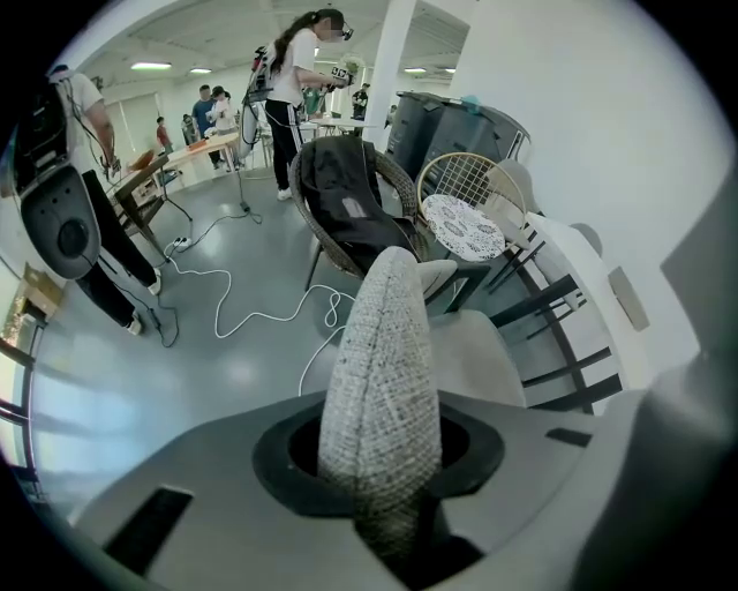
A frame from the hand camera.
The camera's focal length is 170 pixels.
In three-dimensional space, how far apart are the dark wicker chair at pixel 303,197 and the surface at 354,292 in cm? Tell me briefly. Estimated: 61.4 cm.
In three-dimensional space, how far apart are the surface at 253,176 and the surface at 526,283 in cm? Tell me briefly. Estimated: 311.7 cm.
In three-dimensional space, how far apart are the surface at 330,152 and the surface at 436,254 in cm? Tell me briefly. Estimated: 100.0 cm.
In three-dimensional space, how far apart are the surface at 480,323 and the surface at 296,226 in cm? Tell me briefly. Estimated: 128.0 cm.
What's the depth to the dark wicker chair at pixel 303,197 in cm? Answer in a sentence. It's roughly 41.9 cm from the lens.
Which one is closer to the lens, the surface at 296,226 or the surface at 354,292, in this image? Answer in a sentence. Pretty sure it's the surface at 354,292.
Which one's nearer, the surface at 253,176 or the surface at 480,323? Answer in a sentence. It looks like the surface at 480,323 is nearer.
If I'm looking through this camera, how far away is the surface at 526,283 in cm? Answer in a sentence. The camera is 130.4 cm from the surface at 526,283.
